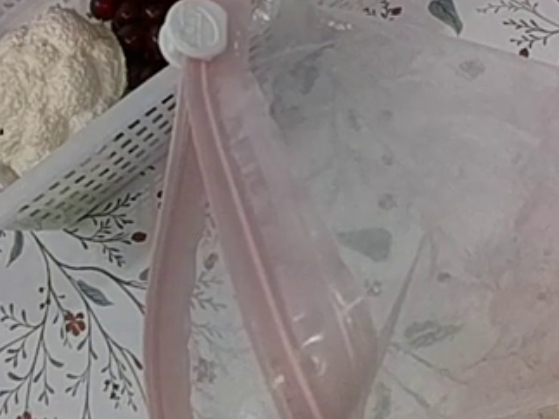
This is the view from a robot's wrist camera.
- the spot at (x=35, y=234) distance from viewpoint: 36.6 cm
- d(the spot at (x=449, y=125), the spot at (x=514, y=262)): 8.9 cm
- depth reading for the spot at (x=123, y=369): 32.5 cm
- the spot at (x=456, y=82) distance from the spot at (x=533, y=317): 14.8 cm
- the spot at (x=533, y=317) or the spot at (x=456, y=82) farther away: the spot at (x=456, y=82)
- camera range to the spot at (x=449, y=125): 33.3 cm
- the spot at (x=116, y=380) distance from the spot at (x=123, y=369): 0.8 cm
